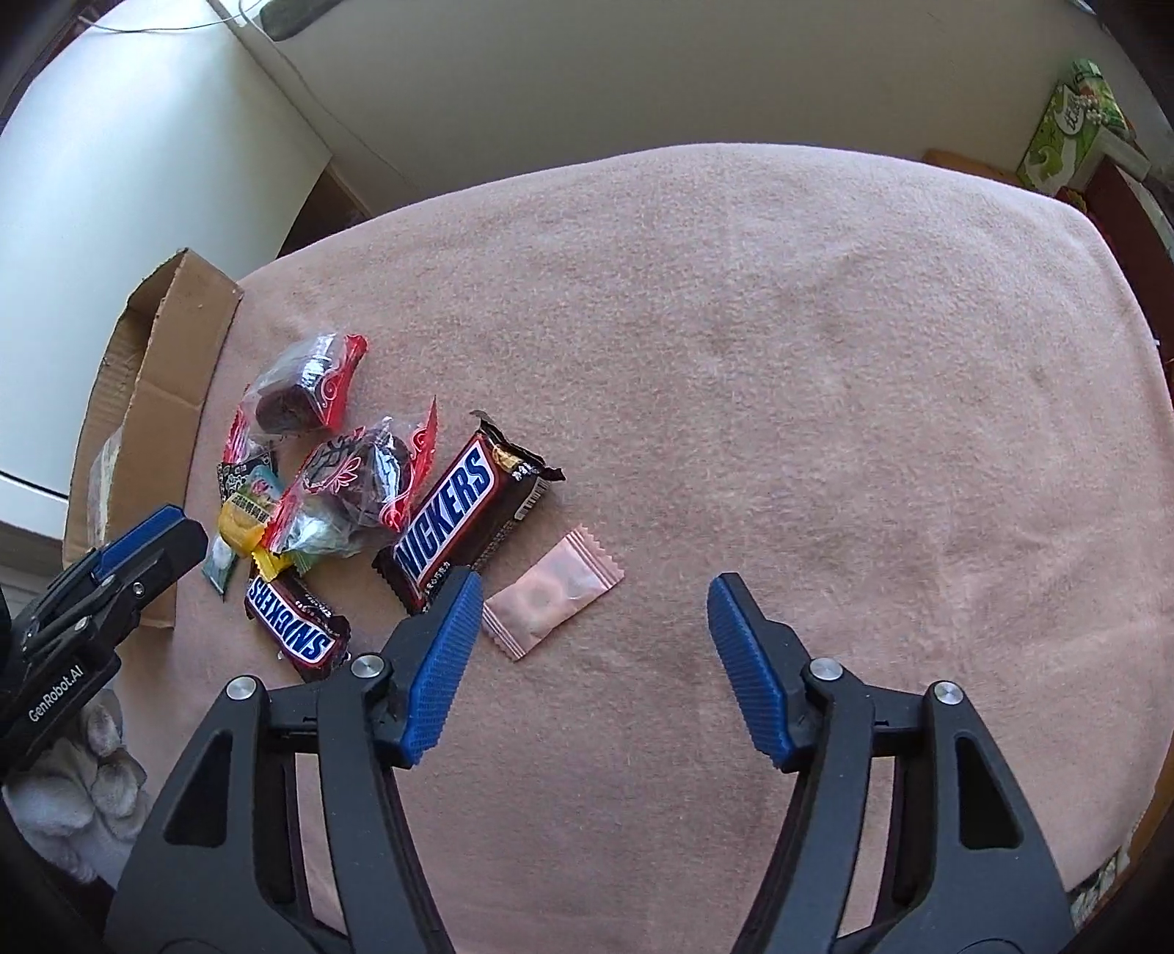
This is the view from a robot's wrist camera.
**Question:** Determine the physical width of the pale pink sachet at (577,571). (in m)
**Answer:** 0.020 meters

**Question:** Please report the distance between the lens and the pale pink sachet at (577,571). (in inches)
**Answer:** 5.5 inches

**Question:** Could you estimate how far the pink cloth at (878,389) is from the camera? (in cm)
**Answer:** 13.2 centimeters

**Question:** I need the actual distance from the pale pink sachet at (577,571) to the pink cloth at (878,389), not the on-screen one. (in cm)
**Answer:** 12.0 centimeters

